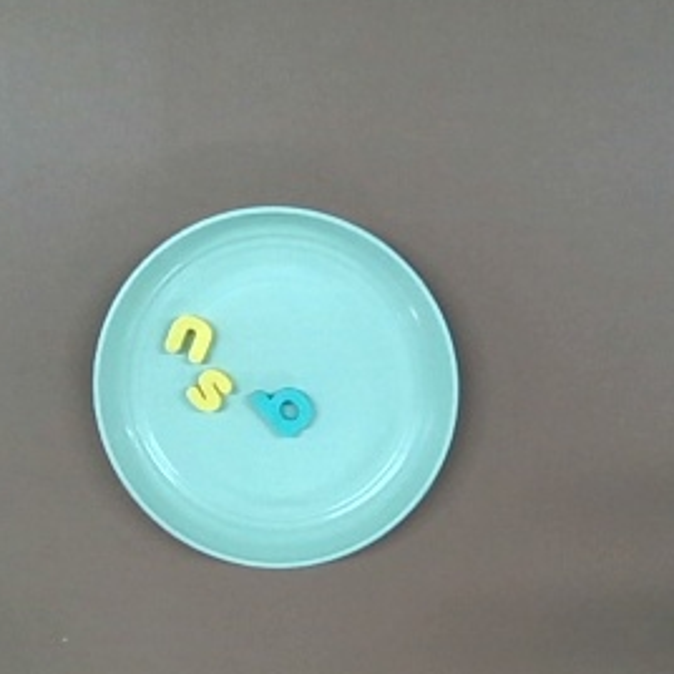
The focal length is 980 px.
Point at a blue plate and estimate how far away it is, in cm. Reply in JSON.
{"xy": [313, 310], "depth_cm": 53.7}
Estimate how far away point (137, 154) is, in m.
0.529
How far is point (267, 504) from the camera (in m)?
0.561
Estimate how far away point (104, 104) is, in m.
0.524
